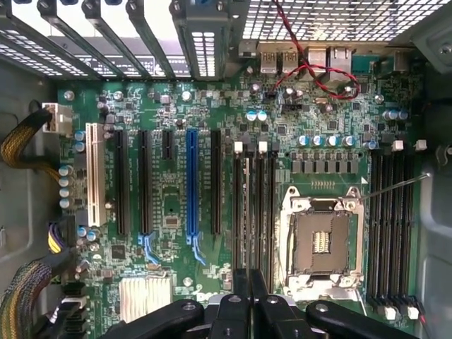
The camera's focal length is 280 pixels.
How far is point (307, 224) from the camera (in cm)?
25.0
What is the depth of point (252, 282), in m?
0.121
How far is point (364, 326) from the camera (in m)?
0.082
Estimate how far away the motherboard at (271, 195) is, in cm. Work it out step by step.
Physical size ≈ 31.8 cm
Edge pixels: (60, 200), (418, 193)
Apparent size = √((418 − 60)² + (200 − 193)²) = 358 px
Distance from the camera = focal length × physical size / apparent size = 280 × 31.8 / 358 = 24.9 cm
